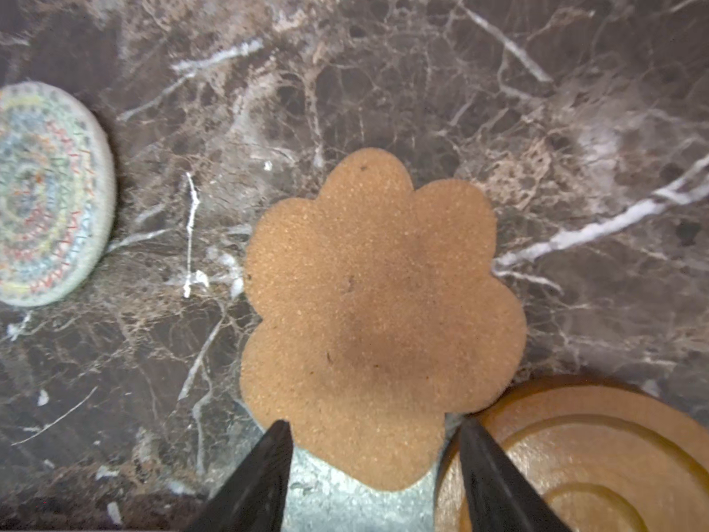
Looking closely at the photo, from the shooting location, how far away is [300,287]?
5.04 inches

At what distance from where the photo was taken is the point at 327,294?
12.5cm

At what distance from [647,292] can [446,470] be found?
97mm

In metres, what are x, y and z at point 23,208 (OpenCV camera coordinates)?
(-0.167, -0.028, 0.162)

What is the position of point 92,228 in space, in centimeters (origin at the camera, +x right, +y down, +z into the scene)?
(-12.4, -1.7, 15.0)

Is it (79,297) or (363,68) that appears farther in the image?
(79,297)

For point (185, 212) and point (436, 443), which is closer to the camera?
point (436, 443)

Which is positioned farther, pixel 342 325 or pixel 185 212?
pixel 185 212

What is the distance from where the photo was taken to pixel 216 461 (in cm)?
14.6

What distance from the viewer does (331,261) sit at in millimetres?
125

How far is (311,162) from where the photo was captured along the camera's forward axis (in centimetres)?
13.2

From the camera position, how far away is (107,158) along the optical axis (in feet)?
0.49

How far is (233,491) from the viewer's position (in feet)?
0.22

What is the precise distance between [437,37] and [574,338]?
0.12m

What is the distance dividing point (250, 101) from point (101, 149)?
0.07 metres

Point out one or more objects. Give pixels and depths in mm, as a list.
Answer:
- tan paw coaster [379,313]: 121 mm
- brown rimmed coaster [596,460]: 100 mm

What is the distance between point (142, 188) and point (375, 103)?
0.391ft

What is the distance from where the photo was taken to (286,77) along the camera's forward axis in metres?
0.13
